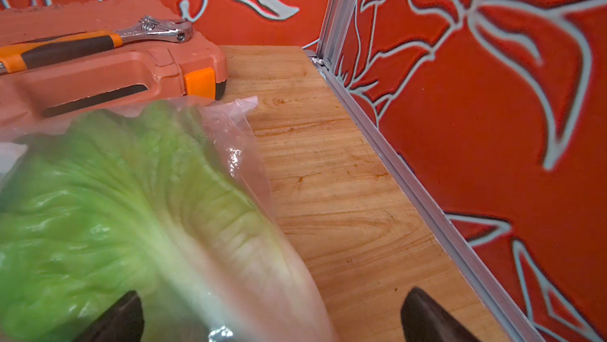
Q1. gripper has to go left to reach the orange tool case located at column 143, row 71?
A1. yes

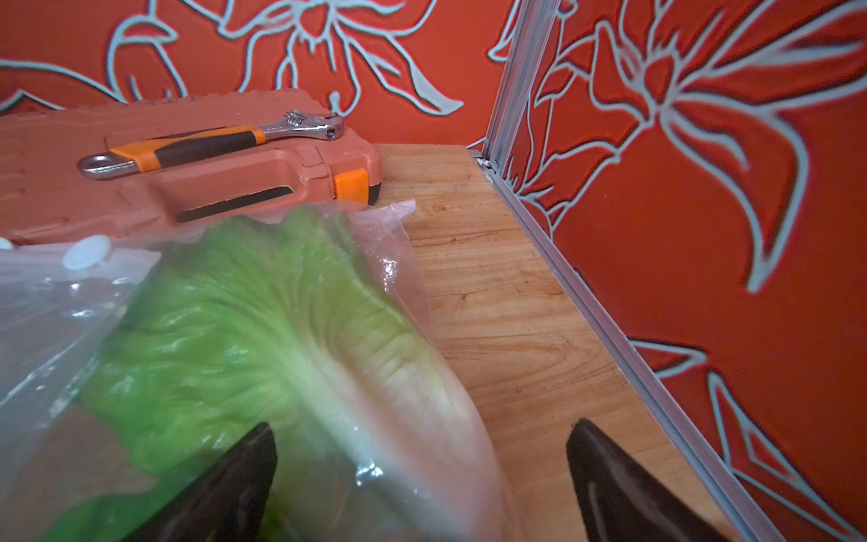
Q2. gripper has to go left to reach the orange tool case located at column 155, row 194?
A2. yes

